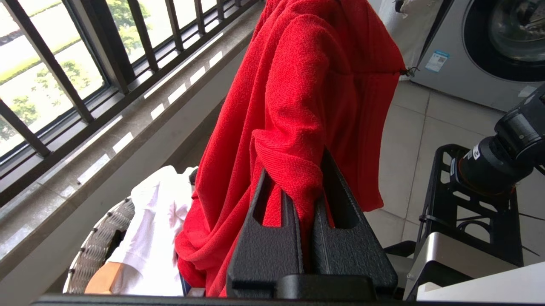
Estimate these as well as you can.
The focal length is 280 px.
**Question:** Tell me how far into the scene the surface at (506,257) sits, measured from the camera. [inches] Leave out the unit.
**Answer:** 19.5

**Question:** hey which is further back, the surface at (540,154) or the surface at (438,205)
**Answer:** surface at (438,205)

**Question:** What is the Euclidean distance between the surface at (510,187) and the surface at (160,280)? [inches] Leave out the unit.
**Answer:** 28.0

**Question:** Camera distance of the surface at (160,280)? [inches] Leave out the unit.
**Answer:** 21.3

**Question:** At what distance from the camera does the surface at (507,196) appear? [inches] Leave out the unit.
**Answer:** 21.7

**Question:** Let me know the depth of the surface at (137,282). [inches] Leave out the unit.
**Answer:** 21.5

